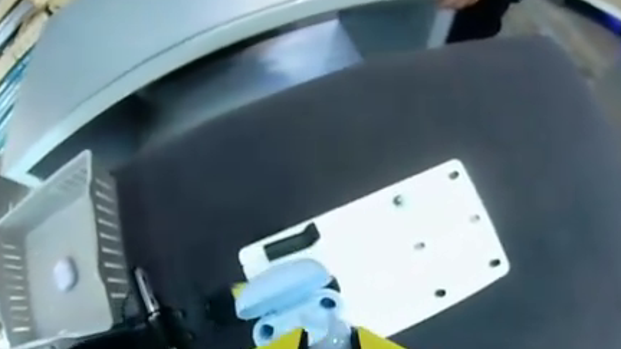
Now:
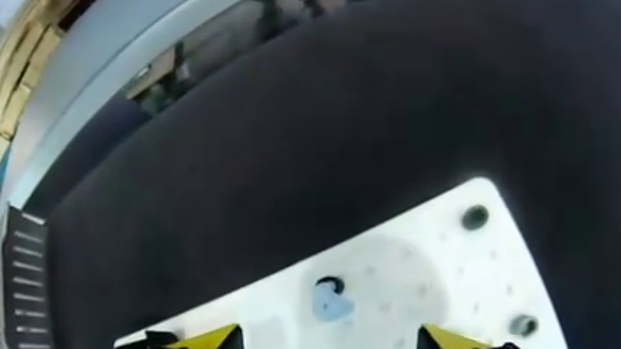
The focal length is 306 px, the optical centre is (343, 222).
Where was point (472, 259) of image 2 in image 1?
[460, 192]
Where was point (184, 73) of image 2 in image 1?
hidden
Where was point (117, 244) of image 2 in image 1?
[239, 184]
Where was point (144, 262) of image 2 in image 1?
[273, 194]
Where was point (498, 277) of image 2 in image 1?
[470, 200]
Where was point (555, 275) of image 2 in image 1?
[493, 202]
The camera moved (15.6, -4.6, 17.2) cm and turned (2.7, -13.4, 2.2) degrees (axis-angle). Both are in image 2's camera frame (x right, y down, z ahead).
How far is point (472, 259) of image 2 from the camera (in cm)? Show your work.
In image 1: (460, 192)
Lens distortion: too large to triangulate
Depth by eye ≈ 14.0 cm
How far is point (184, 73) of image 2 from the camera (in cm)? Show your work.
In image 1: hidden, so can't triangulate
Depth by eye ≈ 126.0 cm
